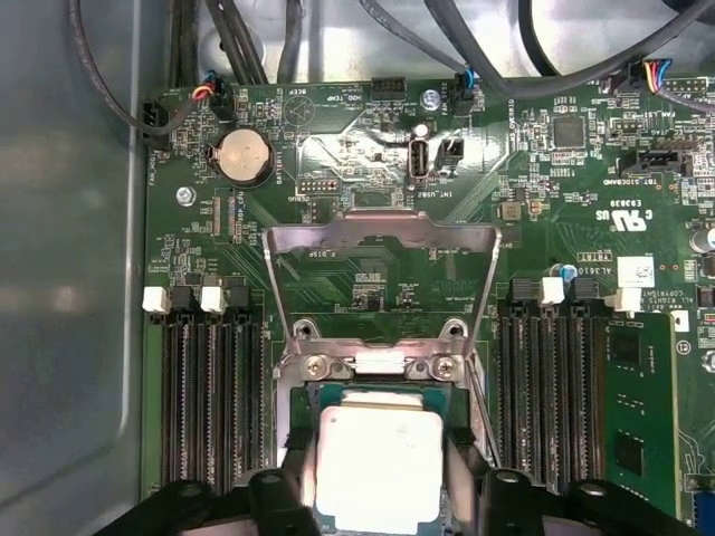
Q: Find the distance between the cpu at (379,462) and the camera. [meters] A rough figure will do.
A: 0.15
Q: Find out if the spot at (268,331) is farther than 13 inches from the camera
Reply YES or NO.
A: NO
